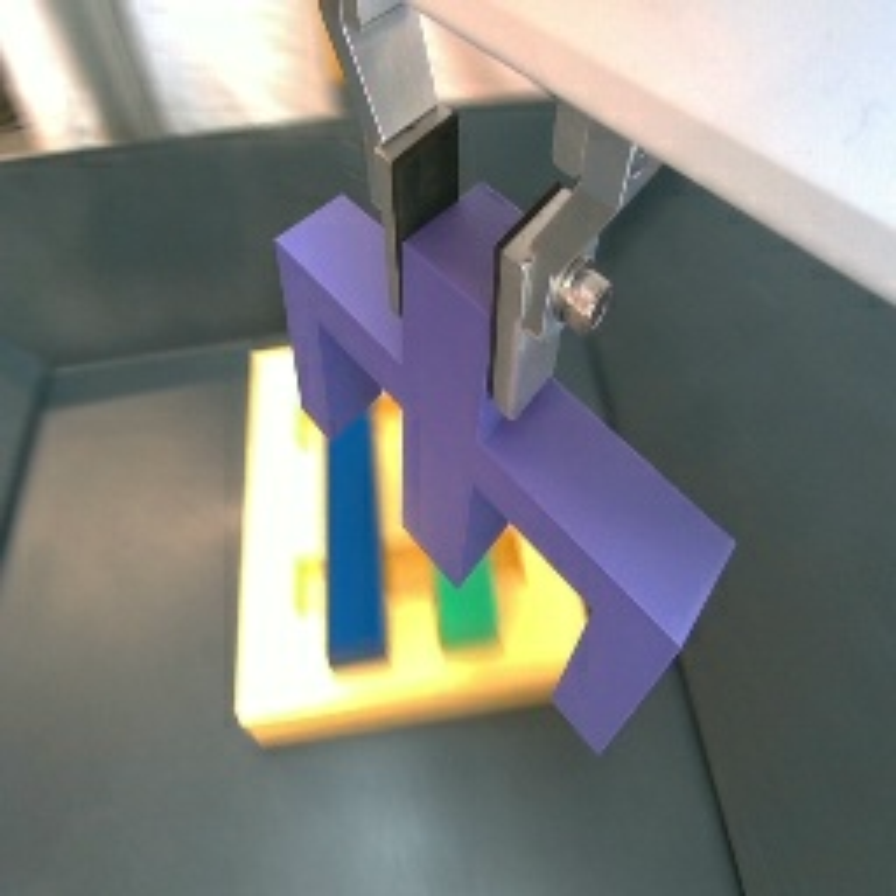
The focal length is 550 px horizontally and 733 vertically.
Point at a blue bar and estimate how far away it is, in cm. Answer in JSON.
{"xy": [355, 614], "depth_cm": 33.7}
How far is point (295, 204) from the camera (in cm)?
47.1
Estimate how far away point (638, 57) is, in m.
0.067
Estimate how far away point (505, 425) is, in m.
0.152
